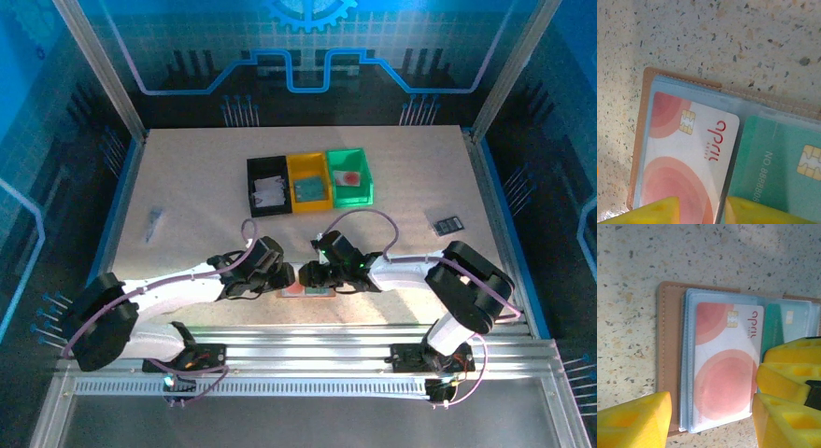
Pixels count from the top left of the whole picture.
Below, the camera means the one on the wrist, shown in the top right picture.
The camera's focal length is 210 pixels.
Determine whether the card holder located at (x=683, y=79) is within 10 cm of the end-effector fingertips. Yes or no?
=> Yes
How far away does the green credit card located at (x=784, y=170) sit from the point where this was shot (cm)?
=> About 7.7 cm
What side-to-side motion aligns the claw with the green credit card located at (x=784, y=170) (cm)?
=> Right: 3.0 cm
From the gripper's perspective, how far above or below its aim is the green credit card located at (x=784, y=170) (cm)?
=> Up: 2.4 cm
